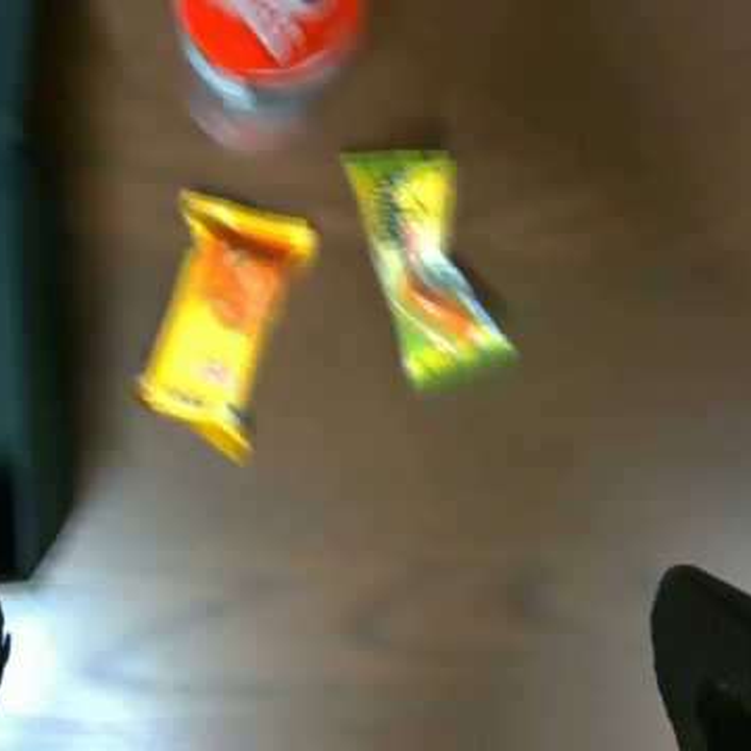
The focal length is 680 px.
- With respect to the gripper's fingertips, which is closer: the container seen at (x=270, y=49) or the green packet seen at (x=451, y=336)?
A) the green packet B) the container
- B
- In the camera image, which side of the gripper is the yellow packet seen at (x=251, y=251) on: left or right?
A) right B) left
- B
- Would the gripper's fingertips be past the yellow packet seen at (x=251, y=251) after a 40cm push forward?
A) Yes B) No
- A
